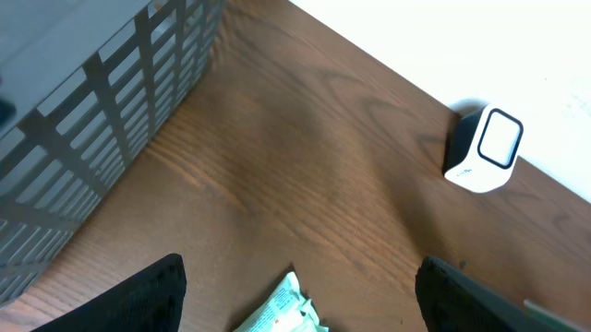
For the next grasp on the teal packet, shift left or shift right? left
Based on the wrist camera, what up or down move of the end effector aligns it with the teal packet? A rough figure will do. down by 0.22 m
